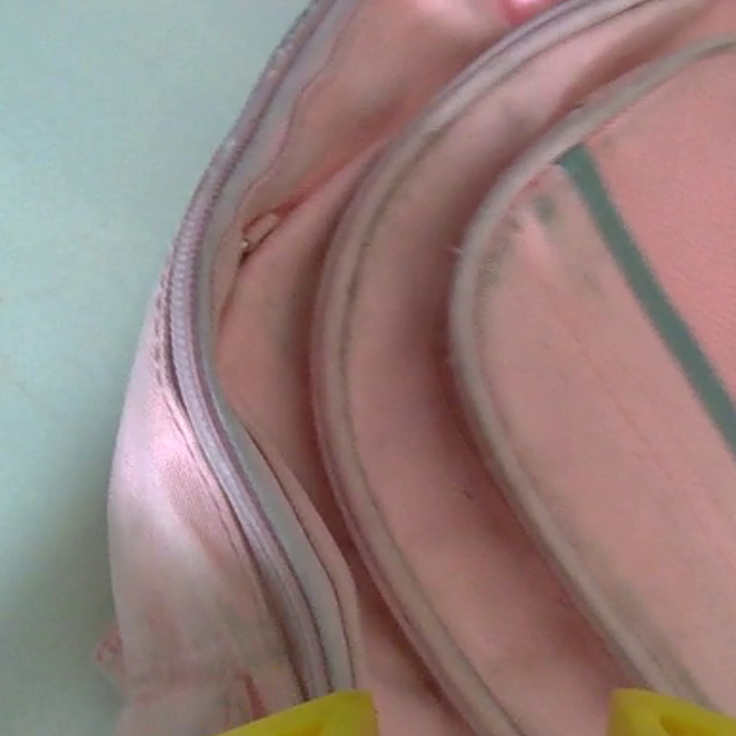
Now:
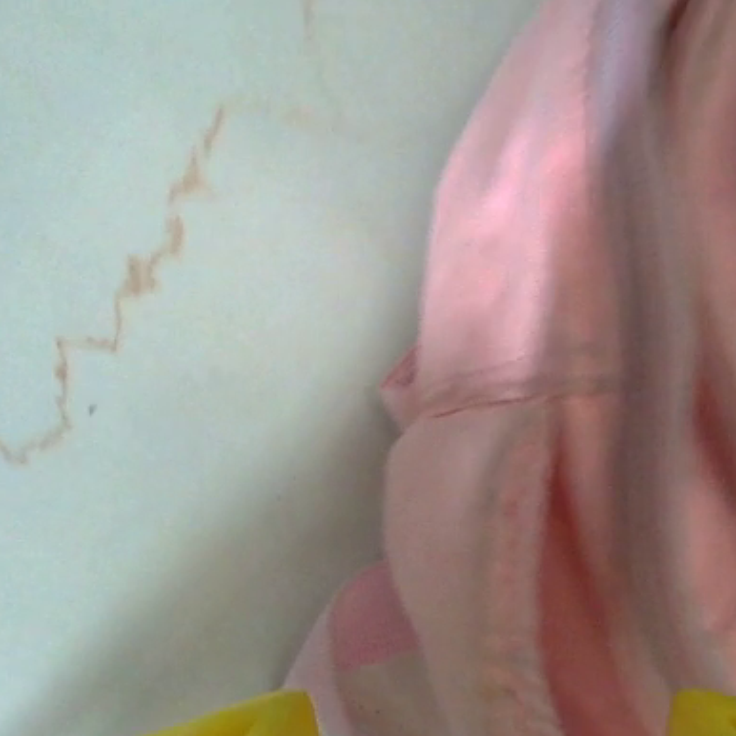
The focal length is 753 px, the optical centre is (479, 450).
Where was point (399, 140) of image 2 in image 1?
[39, 297]
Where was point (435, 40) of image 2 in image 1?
[68, 191]
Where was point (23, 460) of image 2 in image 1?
out of view
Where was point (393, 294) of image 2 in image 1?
[54, 454]
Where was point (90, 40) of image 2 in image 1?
out of view
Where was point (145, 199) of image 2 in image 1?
out of view
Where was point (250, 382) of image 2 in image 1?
out of view
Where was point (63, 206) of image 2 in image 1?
out of view
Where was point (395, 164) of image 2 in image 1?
[38, 323]
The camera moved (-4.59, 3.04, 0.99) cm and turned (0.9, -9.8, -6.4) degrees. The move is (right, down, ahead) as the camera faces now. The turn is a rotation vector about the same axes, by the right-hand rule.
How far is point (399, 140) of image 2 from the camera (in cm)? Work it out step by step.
Match in image 1: (39, 297)
Lens distortion: small
Corrected for the turn = (39, 297) rotated by (-0.9, 9.8, 6.4) degrees = (215, 283)
Shift in x = 215 - 399 = -184 px
Pixels from centre = 215 - 479 = -264 px
Depth = (focal length * move right - pixels from centre * move ahead) / shift = (753 * (-4.59) - (-264) * 0.99) / (-184) = (-3456.27 - (-261.36)) / (-184) = -3194.91 / (-184) = 17.4 cm
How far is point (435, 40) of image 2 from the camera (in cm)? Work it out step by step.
Match in image 1: (68, 191)
Lens distortion: small
Corrected for the turn = (68, 191) rotated by (-0.9, 9.8, 6.4) degrees = (251, 188)
Shift in x = 251 - 435 = -184 px
Pixels from centre = 251 - 479 = -228 px
Depth = (focal length * move right - pixels from centre * move ahead) / shift = (753 * (-4.59) - (-228) * 0.99) / (-184) = (-3456.27 - (-225.72)) / (-184) = -3230.55 / (-184) = 17.6 cm
